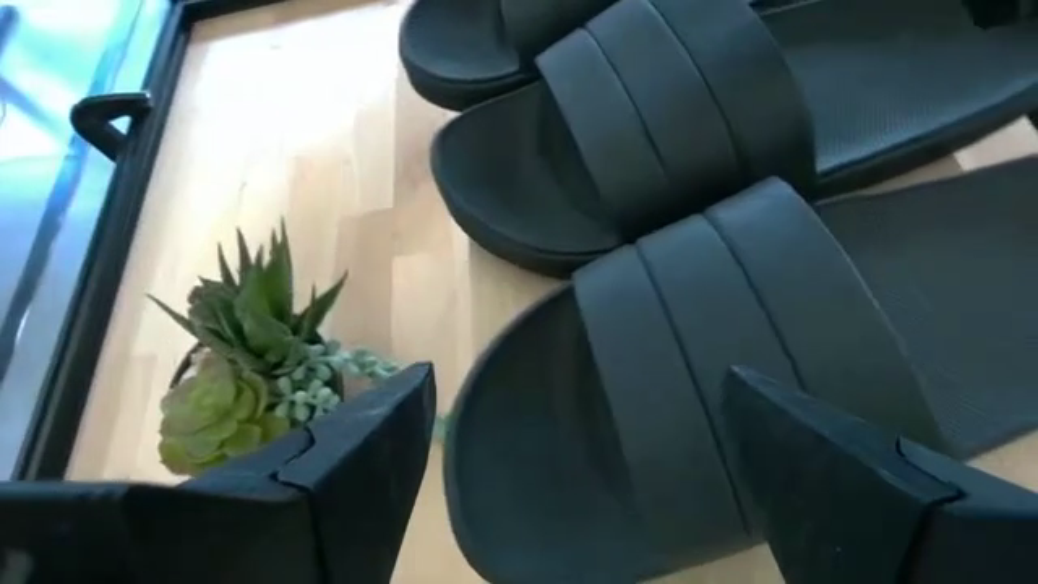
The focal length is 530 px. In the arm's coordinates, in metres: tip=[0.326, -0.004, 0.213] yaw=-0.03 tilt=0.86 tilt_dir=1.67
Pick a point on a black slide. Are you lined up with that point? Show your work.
Black slide: pixel (931, 299)
Spot straight below the gripper: (588, 453)
Gap right in the image ≈ 0.107 m
Gap up in the image ≈ 0.039 m
Image right, in the arm's axes = (cos(yaw), sin(yaw)) = (cos(-0.03), sin(-0.03)) = (1.000, -0.030)
Image up, in the arm's axes = (-sin(yaw), cos(yaw)) = (0.030, 1.000)
Move = gap right × image right + gap up × image up = 0.107 × (1.000, -0.030) + 0.039 × (0.030, 1.000) = (0.108, 0.036) m
Goal = tip + move = (0.326, -0.004) + (0.108, 0.036) = (0.434, 0.032) m
Distance to move = √(0.108² + 0.036²) = 0.114 m
Lined up (within 0.02 m)? 0.114 ≥ 0.02, so no
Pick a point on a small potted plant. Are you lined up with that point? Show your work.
Small potted plant: pixel (265, 375)
Spot straight below the gripper: (588, 453)
Gap right in the image ≈ -0.182 m
Gap up in the image ≈ 0.069 m
Image right, in the arm's axes = (cos(yaw), sin(yaw)) = (cos(-0.03), sin(-0.03)) = (1.000, -0.030)
Image up, in the arm's axes = (-sin(yaw), cos(yaw)) = (0.030, 1.000)
Move = gap right × image right + gap up × image up = -0.182 × (1.000, -0.030) + 0.069 × (0.030, 1.000) = (-0.180, 0.074) m
Goal = tip + move = (0.326, -0.004) + (-0.180, 0.074) = (0.146, 0.070) m
Distance to move = √((-0.180)² + 0.074²) = 0.195 m
Lined up (within 0.02 m)? 0.195 ≥ 0.02, so no
